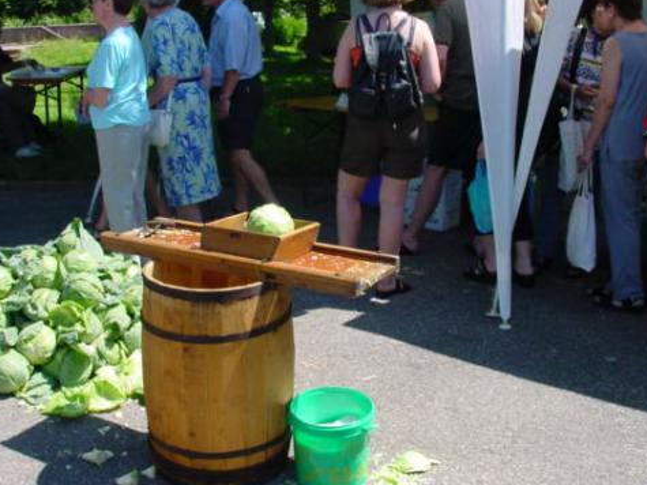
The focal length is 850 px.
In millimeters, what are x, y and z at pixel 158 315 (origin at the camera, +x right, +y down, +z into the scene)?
(-561, 248, 2899)

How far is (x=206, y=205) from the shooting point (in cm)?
700

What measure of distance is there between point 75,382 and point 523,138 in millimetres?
2595

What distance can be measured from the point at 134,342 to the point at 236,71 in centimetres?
259

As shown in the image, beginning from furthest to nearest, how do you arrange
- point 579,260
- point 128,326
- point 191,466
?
point 579,260 → point 128,326 → point 191,466

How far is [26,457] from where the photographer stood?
3340 mm

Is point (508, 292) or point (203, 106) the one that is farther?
point (203, 106)

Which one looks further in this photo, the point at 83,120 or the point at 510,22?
the point at 83,120

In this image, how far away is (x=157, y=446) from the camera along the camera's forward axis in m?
3.12

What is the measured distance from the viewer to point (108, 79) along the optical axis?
4.69 meters

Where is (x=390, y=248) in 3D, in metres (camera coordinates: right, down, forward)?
(0.38, 0.03, 4.94)

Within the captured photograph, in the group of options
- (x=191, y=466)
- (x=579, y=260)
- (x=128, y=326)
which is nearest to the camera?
(x=191, y=466)

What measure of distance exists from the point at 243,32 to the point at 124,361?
2.87 metres

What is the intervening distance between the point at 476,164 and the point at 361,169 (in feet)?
2.92

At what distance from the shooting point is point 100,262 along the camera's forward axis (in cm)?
437

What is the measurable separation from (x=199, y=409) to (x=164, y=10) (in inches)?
128

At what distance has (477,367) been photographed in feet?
13.8

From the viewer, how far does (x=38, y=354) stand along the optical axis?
12.5 feet

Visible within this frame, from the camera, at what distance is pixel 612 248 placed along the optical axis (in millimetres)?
4933

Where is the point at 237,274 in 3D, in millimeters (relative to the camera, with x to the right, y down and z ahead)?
(-308, 115, 3068)

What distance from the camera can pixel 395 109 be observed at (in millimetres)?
4479

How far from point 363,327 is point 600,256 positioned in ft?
7.26
